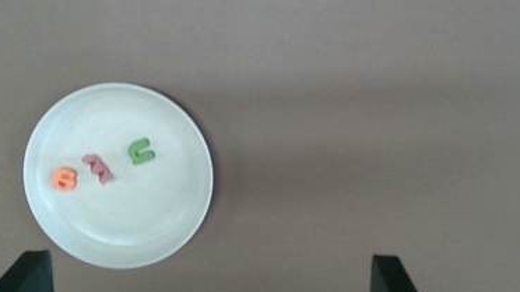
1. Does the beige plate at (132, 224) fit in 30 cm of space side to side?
Yep.
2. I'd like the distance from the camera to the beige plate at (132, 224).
The camera is 58.5 cm from the beige plate at (132, 224).
